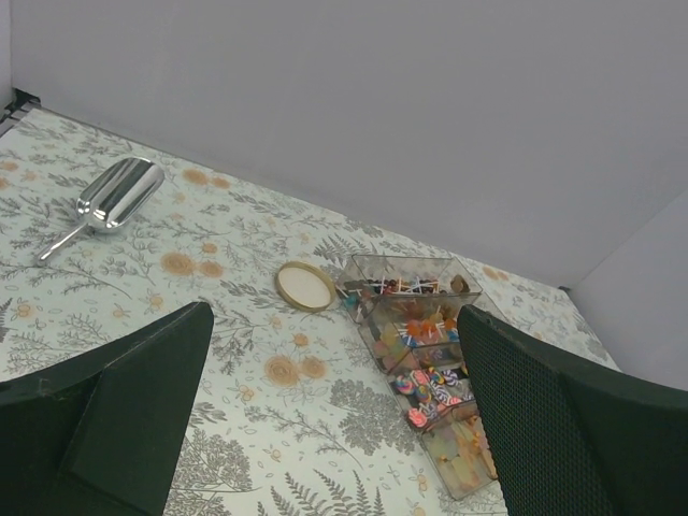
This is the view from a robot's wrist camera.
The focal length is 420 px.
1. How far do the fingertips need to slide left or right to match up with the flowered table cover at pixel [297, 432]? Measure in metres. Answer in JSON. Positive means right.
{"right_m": -0.037}
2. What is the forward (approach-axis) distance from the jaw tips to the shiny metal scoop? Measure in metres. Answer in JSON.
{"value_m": 0.295}
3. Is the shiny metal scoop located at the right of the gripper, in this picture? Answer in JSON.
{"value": false}
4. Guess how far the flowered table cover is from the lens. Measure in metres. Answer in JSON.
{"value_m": 0.418}
